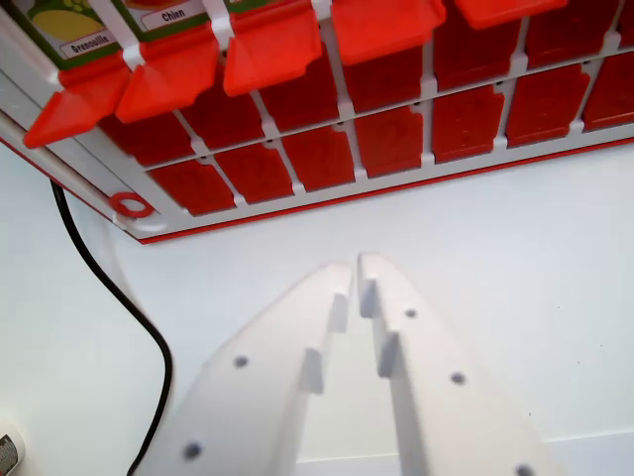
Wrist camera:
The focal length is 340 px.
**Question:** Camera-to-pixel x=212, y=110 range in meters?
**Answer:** 0.128

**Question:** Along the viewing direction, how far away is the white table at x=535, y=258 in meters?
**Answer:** 0.165

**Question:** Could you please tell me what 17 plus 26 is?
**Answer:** It is 43.

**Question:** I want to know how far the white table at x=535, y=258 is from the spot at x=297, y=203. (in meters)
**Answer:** 0.119

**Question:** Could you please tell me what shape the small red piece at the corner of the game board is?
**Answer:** It is shaped like a round ring.

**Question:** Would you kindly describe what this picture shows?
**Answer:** A pale two-fingered gripper is over a white surface, with a board of red flaps and picture cards at the top, a black cable on the left and part of a white object at the lower left edge.

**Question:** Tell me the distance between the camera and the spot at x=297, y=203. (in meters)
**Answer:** 0.177

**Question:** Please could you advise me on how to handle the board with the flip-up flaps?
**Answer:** Hold it by its outer frame and avoid pulling on the flaps, as they could bend or come loose.

